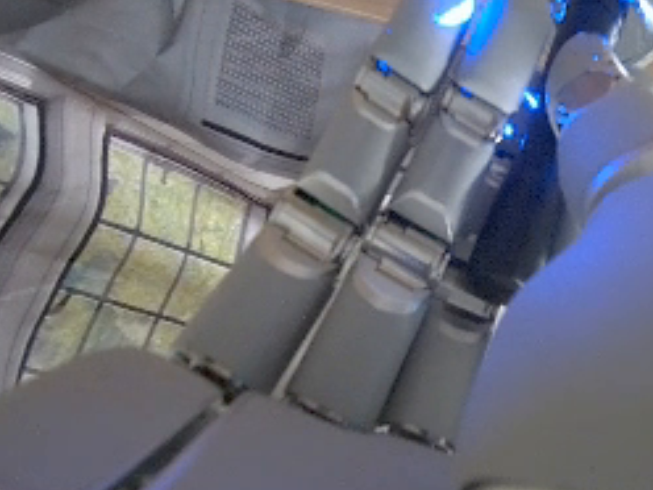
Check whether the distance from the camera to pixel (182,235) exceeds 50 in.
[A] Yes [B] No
[B] No
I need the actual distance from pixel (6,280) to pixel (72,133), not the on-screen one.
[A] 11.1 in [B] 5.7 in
[B] 5.7 in
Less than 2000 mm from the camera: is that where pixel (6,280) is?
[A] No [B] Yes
[B] Yes
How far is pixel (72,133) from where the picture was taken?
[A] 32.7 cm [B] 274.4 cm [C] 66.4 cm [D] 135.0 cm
[C] 66.4 cm
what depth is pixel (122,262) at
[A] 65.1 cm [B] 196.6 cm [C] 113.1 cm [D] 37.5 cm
[A] 65.1 cm
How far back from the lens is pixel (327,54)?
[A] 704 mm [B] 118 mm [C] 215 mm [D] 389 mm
[A] 704 mm
